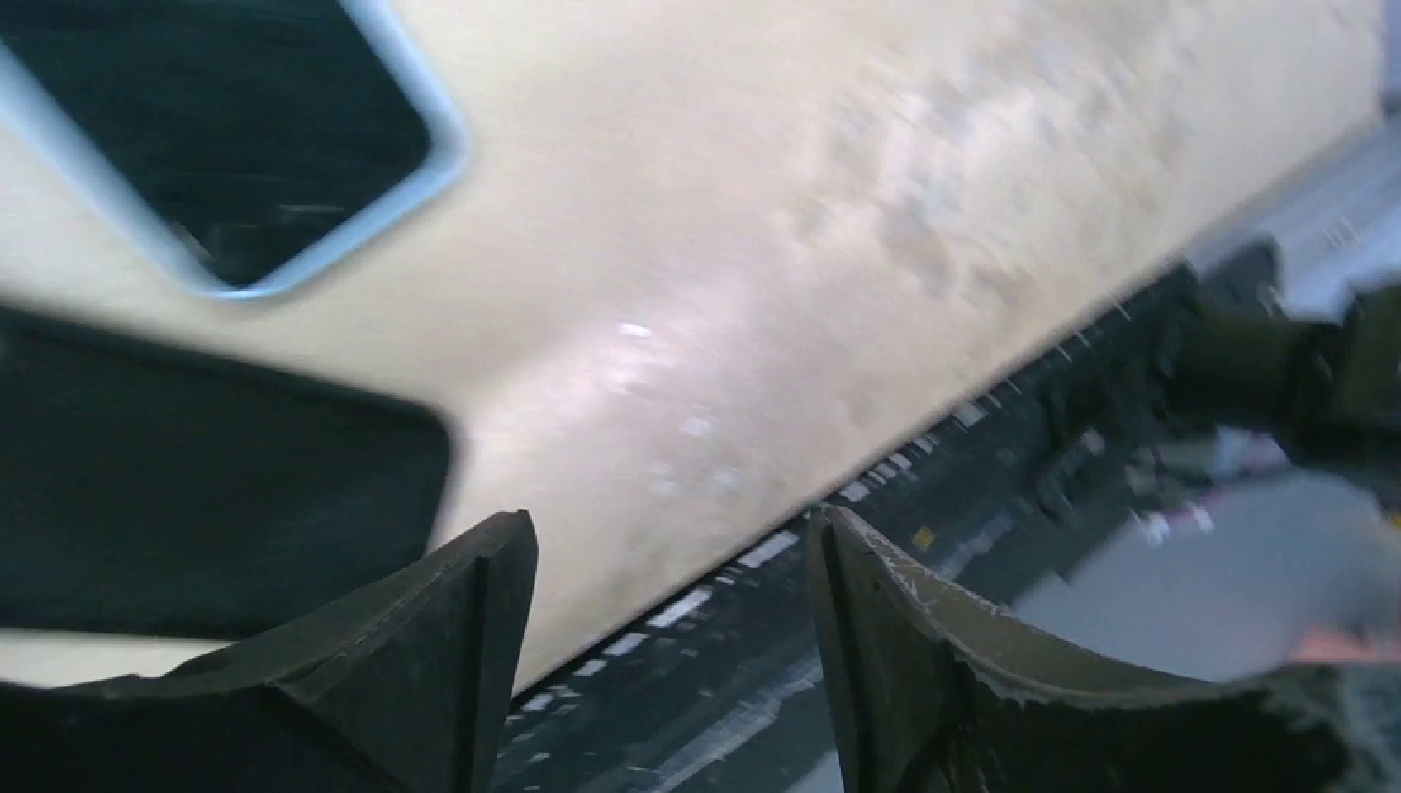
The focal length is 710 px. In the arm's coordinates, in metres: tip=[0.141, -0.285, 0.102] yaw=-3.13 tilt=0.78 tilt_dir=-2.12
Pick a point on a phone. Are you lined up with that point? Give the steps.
Phone: pixel (232, 132)
Going straight down, the gripper lands at: (548, 430)
Offset right in the picture ≈ -0.077 m
Offset up in the picture ≈ 0.083 m
Picture right, in the arm's axes = (cos(yaw), sin(yaw)) = (cos(-3.13), sin(-3.13)) = (-1.000, -0.012)
Picture up, in the arm's axes = (-sin(yaw), cos(yaw)) = (0.012, -1.000)
Move = offset right × picture right + offset up × picture up = -0.077 × (-1.000, -0.012) + 0.083 × (0.012, -1.000) = (0.078, -0.082) m
Target = tip + move = (0.141, -0.285) + (0.078, -0.082) = (0.219, -0.367) m
Distance to move = √(0.078² + (-0.082)²) = 0.113 m
Lined up (within 0.02 m)? 0.113 ≥ 0.02, so no
